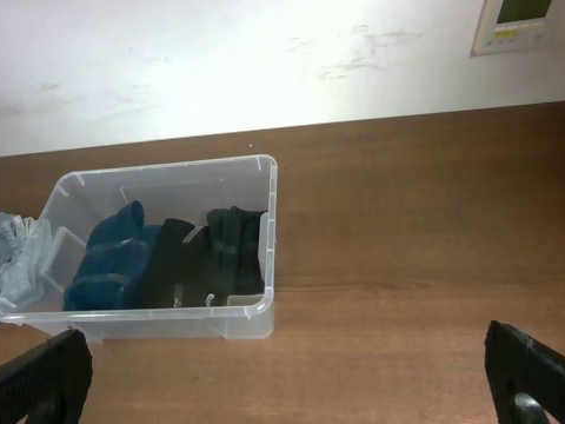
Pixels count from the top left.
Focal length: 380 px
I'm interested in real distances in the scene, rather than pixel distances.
distance from the spot at (x=477, y=325) to the spot at (x=81, y=159) is roughly 88.7 cm
The picture puts the spot at (x=477, y=325) at a depth of 55.2 cm.
From the spot at (x=432, y=225) to the spot at (x=540, y=191) it is 20.9 cm.
